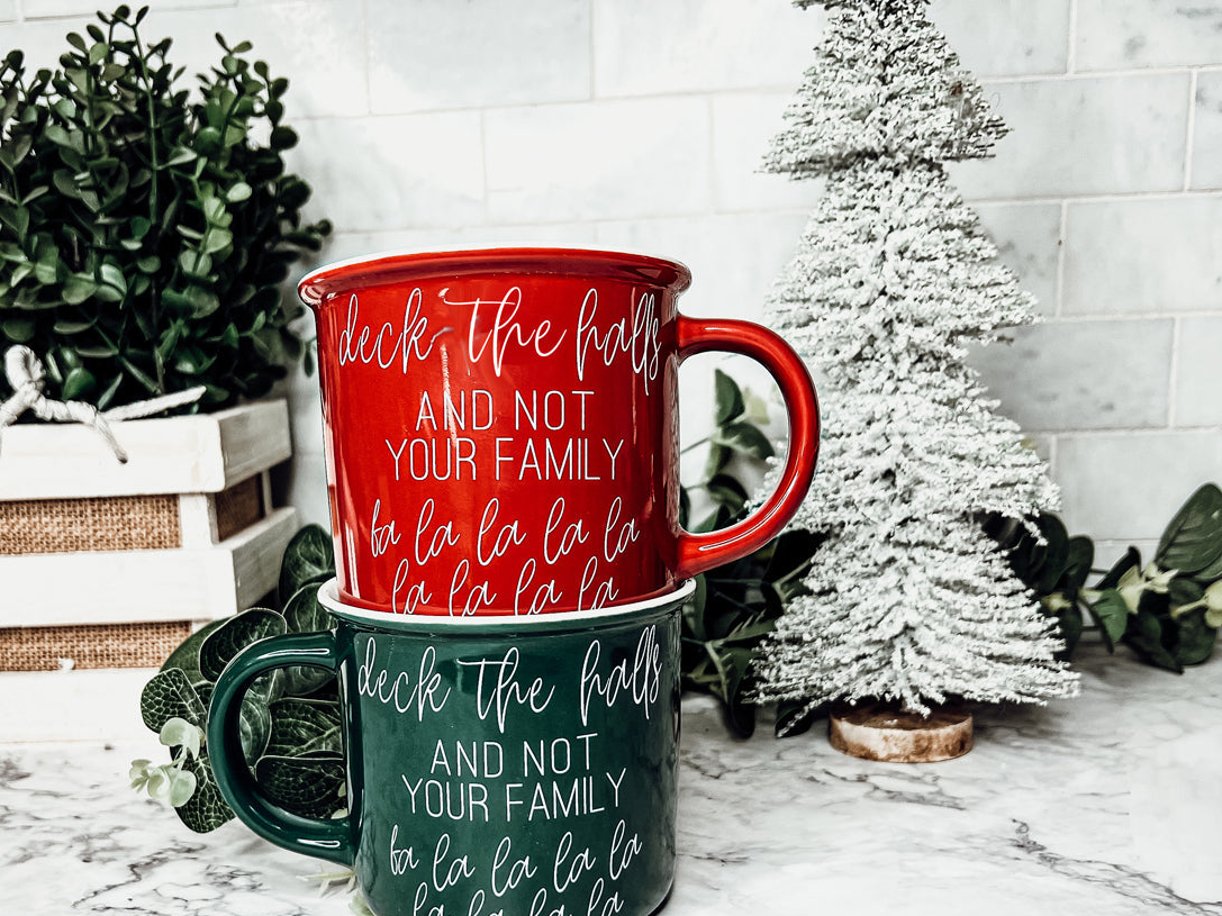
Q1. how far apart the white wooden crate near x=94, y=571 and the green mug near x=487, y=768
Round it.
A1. approximately 22 cm

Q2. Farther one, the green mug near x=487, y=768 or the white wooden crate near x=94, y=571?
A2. the white wooden crate

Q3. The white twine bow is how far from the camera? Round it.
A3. approximately 60 cm

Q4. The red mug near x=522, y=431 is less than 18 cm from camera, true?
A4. no

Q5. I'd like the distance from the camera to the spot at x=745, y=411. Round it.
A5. approximately 69 cm

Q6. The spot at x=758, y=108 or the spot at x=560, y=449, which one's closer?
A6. the spot at x=560, y=449

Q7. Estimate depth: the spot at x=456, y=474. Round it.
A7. approximately 44 cm

